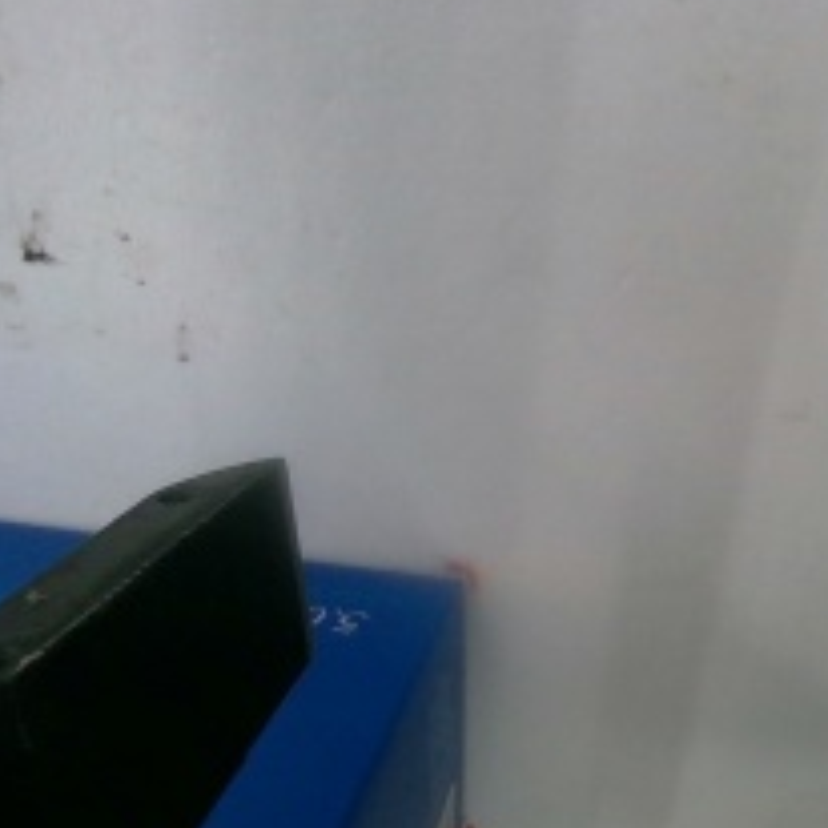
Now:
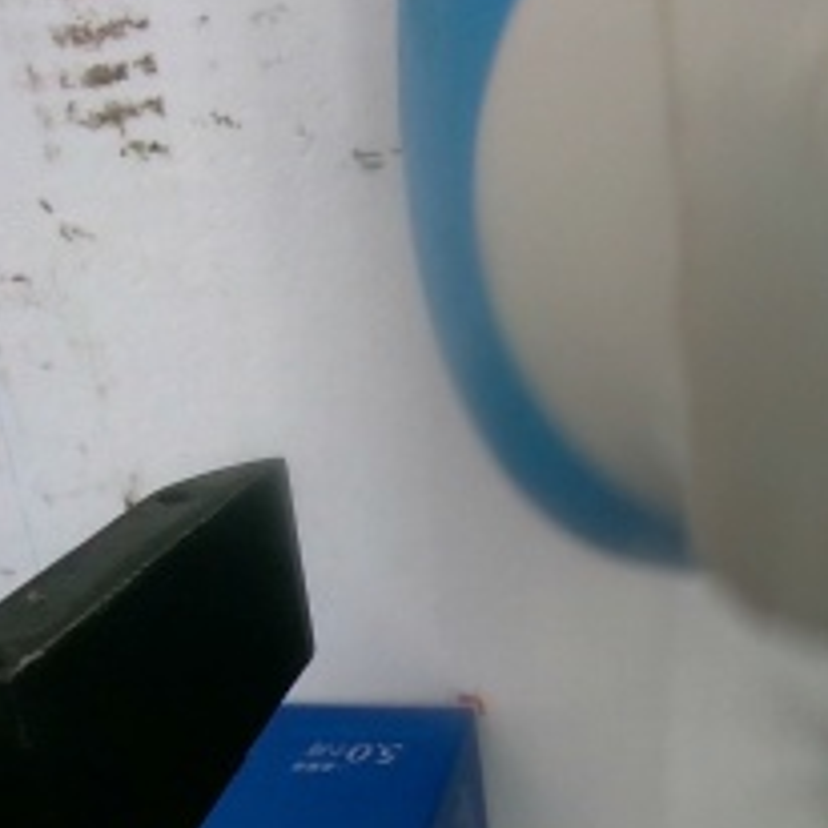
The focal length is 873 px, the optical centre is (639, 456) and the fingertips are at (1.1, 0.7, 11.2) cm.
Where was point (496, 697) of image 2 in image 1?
[492, 570]
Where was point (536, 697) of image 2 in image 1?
[540, 576]
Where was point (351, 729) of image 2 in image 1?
[314, 590]
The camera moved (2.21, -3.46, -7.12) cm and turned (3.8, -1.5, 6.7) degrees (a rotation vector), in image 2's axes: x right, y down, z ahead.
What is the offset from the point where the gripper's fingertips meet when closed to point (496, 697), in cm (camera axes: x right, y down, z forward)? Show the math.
In image 1: (492, 570)
Lens distortion: small
Corrected for the turn = (492, 570) rotated by (-3.8, 1.5, -6.7) degrees = (532, 644)
Disparity in y = 644 − 697 = -53 px
Pixels from centre = 644 − 456 = 188 px
Depth = (focal length × move down − pixels from centre × move ahead) ÷ disparity = (873 × (-3.46) − 188 × (-7.12)) ÷ (-53) = (-3020.58 − (-1338.56)) ÷ (-53) = -1682.02 ÷ (-53) = 31.7 cm
Right of the camera = (x − centre x) × depth ÷ focal length = (496 − 639) × 31.7 ÷ 873 = -5.2 cm
Down from the camera = (y − centre y) × depth ÷ focal length = (697 − 456) × 31.7 ÷ 873 = 8.8 cm
From the fingertips = (right, down, depth) − fingertips = (-5.2, 8.8, 31.7) − (1.1, 0.7, 11.2) = (-6.3, 8.1, 20.5) cm
If I closed now, would that point be between the fingertips? no
